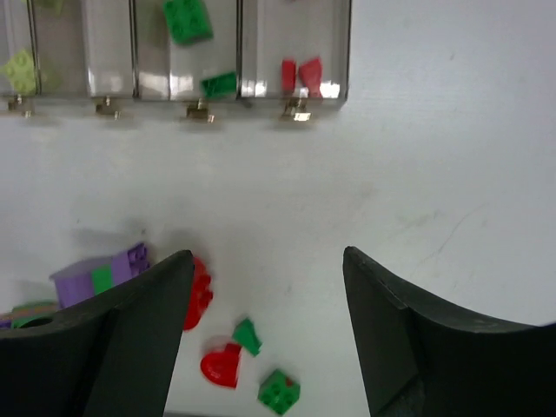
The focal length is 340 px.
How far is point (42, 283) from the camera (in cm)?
36.6
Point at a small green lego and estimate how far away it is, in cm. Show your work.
Position in the image: (244, 334)
Edges: (237, 325), (260, 348)
Size in pixels = √((260 - 237)² + (348 - 325)²) = 33 px
Actual size ≈ 3.3 cm
Depth = focal length · actual size / size in pixels = 340 · 3.3 / 33 = 34.0 cm
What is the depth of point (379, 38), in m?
0.289
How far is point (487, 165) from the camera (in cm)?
30.0
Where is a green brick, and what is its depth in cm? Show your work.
Position in the image: (188, 19)
Edges: (168, 25), (207, 14)
Size in pixels = √((207 - 168)² + (25 - 14)²) = 41 px
Actual size ≈ 3.4 cm
Depth = focal length · actual size / size in pixels = 340 · 3.4 / 41 = 28.2 cm
